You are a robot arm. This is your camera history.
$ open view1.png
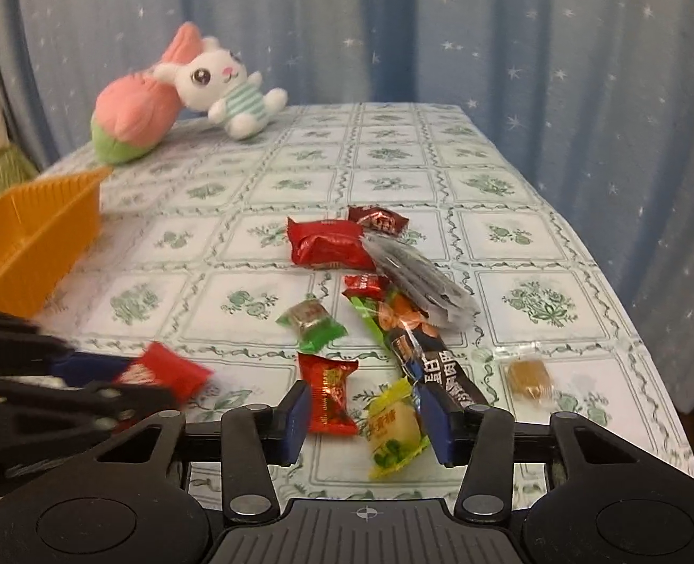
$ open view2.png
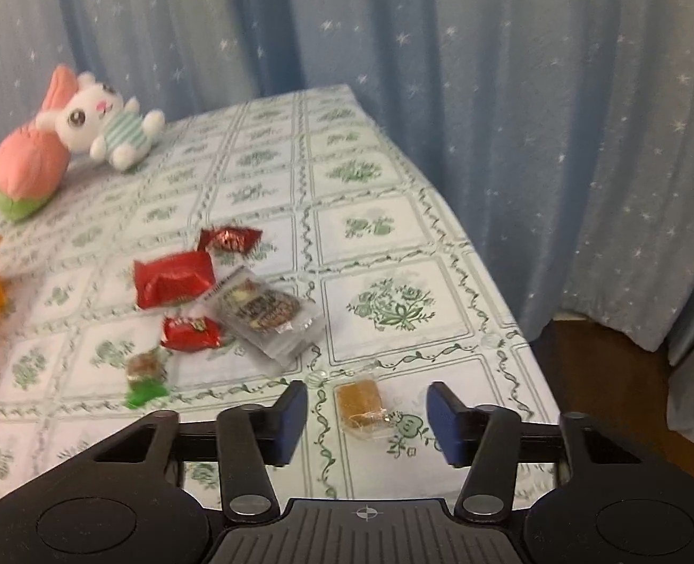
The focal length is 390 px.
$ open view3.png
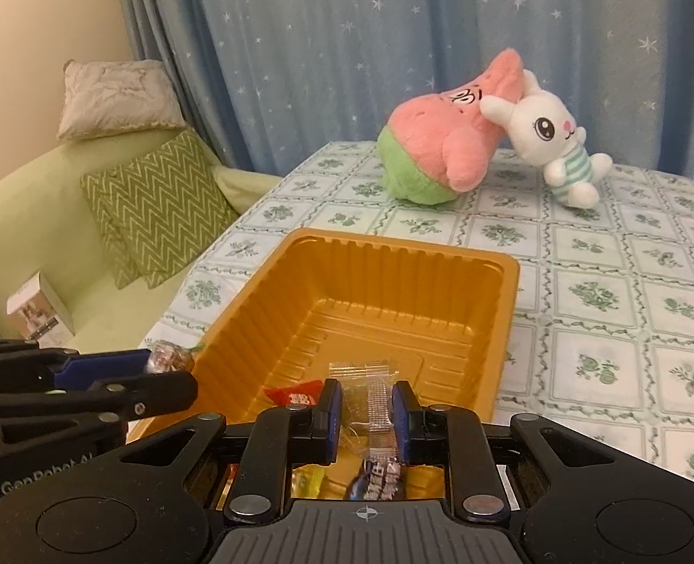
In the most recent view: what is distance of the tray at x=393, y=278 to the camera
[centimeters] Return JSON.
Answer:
{"result_cm": 35.2}
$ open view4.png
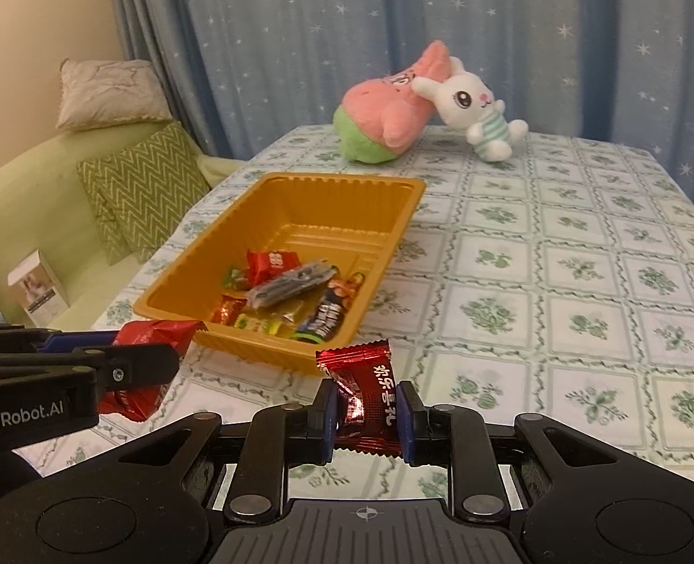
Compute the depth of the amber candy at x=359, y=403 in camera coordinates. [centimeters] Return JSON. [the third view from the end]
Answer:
{"result_cm": 19.0}
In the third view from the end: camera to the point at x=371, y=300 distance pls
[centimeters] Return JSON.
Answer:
{"result_cm": 25.3}
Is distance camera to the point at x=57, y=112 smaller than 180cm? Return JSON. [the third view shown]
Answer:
{"result": true}
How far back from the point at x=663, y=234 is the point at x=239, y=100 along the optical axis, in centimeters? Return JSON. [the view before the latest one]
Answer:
{"result_cm": 78.3}
